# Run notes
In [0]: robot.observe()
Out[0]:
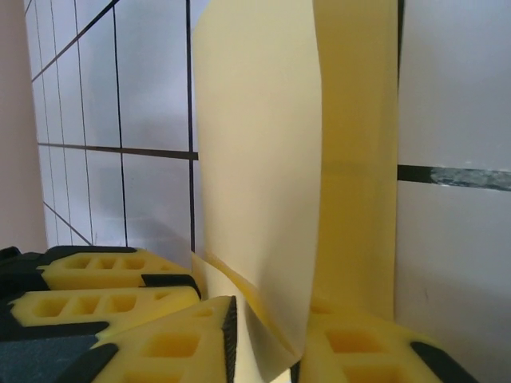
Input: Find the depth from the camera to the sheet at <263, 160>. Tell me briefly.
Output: Approximately 0.100 meters.
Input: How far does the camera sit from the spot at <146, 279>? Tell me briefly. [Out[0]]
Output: Its depth is about 0.131 meters.
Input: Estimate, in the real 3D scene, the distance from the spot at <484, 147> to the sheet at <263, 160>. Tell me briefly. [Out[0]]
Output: Close to 0.057 meters.
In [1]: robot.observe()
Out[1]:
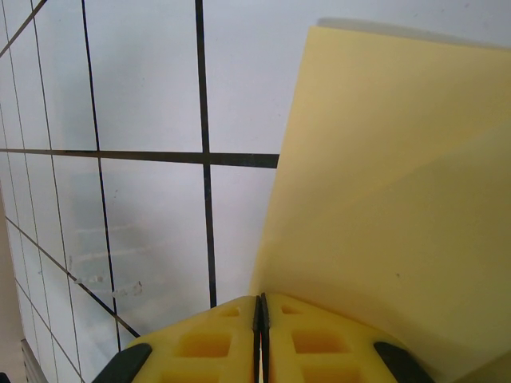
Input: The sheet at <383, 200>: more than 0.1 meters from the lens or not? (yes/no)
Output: no
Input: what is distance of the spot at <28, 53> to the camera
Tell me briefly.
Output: Depth: 0.252 meters.
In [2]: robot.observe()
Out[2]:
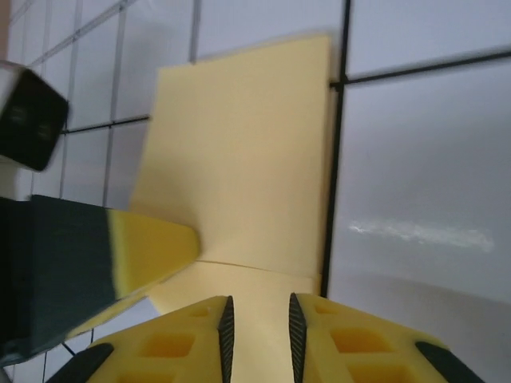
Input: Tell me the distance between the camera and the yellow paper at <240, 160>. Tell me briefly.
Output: The yellow paper at <240, 160> sits about 0.153 meters away.
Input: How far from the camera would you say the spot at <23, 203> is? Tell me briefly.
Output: Roughly 0.125 meters.
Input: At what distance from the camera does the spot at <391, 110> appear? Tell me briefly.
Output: Maybe 0.113 meters.
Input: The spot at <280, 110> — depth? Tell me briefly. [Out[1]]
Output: 0.083 meters or so.
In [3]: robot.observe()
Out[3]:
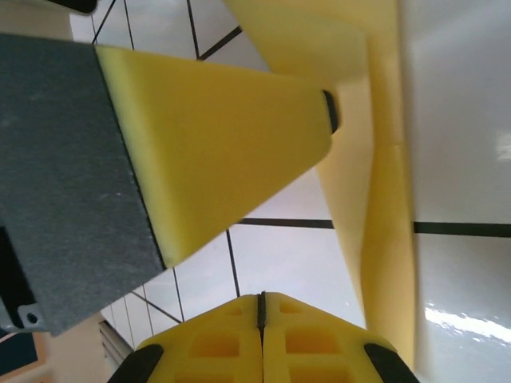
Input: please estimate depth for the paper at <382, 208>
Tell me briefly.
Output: I'd estimate 0.115 meters.
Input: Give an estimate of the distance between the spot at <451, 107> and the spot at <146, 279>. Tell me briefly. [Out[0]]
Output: That's roughly 0.121 meters.
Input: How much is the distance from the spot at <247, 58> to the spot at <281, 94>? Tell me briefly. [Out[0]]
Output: It's about 0.023 meters.
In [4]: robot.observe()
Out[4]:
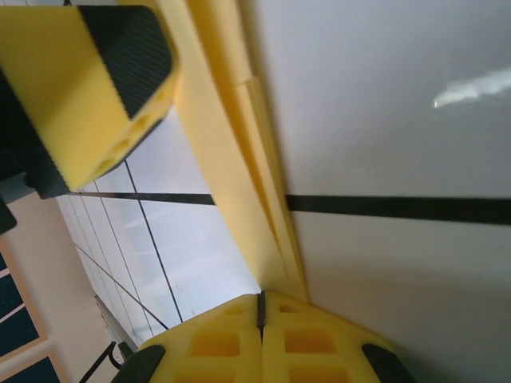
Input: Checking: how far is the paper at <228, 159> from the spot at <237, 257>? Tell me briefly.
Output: Approximately 0.038 meters.
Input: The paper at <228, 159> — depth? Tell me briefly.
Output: About 0.082 meters.
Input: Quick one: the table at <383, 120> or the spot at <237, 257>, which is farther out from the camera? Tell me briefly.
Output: The spot at <237, 257> is further.
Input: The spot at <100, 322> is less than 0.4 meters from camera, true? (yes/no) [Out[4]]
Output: no
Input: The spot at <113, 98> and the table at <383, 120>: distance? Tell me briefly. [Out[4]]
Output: 0.069 meters or so.
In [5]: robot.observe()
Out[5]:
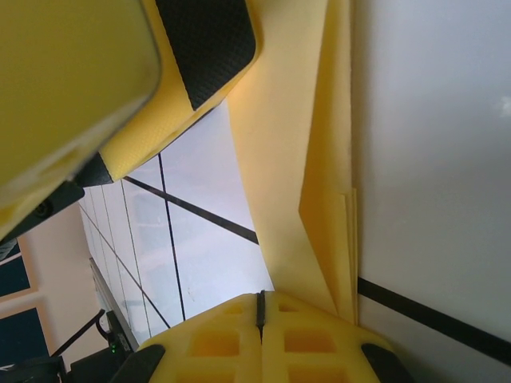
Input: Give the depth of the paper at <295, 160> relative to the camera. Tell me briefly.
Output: About 0.073 meters from the camera.
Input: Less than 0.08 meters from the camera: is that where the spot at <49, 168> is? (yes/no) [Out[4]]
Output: no
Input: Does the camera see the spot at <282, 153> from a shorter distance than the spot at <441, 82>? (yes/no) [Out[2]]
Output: no
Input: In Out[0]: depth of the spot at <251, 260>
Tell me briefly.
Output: Roughly 0.108 meters from the viewpoint.
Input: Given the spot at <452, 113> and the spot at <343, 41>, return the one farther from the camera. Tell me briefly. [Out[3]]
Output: The spot at <343, 41> is more distant.
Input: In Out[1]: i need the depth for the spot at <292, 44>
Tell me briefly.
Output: That's 0.078 meters.
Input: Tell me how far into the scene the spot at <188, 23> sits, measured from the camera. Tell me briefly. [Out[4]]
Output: I'd estimate 0.068 meters.
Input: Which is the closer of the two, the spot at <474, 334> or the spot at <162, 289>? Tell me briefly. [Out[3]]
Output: Closer: the spot at <474, 334>
